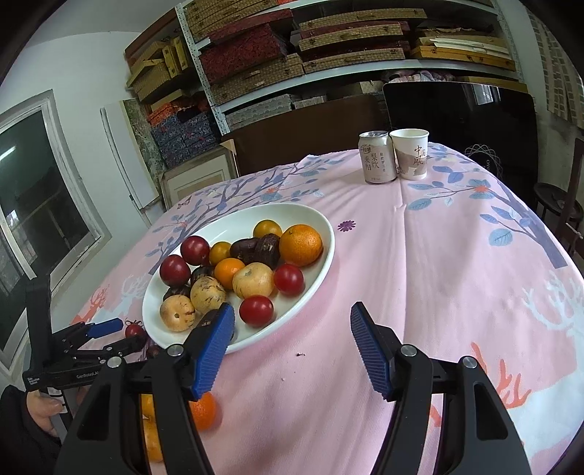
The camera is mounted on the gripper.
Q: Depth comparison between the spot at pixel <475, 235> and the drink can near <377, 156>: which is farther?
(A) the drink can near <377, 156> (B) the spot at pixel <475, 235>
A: A
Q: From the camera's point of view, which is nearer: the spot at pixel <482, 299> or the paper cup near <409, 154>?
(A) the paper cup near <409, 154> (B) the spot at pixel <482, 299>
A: B
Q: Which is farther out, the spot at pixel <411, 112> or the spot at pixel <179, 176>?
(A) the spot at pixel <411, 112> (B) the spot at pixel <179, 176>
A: B
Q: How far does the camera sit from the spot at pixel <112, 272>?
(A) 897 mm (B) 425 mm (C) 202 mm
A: B
